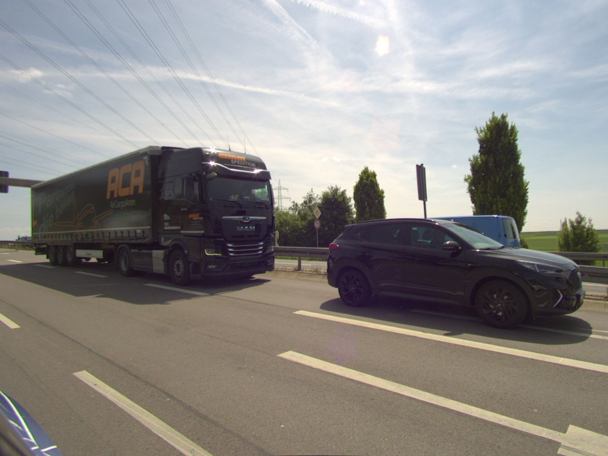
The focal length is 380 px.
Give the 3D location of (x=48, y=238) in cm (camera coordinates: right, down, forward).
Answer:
(-1218, 46, 1863)

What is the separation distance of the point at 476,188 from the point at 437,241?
18820 millimetres

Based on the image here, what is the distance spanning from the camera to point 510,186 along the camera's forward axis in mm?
22652

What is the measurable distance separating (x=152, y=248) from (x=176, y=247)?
2174 mm

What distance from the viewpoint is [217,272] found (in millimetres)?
9895

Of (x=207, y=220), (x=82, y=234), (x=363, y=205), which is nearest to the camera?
(x=207, y=220)

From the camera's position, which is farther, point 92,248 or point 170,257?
point 92,248

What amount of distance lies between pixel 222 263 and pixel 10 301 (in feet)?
15.4

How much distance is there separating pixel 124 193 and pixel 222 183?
3268 millimetres

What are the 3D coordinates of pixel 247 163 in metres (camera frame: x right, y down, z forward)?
(-1.59, -1.79, 10.87)

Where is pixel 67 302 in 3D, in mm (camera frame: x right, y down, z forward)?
(-5195, 1587, 8558)

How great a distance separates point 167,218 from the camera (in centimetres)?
1091

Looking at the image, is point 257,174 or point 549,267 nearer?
point 549,267

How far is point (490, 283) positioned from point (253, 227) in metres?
6.62

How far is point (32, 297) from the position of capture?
924cm

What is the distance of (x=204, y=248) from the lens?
9761mm

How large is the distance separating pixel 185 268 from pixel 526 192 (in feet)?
69.9

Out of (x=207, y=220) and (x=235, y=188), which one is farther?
(x=235, y=188)

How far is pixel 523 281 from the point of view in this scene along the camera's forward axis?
5.23 m

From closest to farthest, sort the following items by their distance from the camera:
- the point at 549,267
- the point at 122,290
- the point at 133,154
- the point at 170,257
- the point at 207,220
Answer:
the point at 549,267
the point at 207,220
the point at 122,290
the point at 170,257
the point at 133,154

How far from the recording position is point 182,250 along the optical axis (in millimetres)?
11241

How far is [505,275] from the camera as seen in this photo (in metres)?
5.39

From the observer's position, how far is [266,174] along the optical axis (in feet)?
36.8
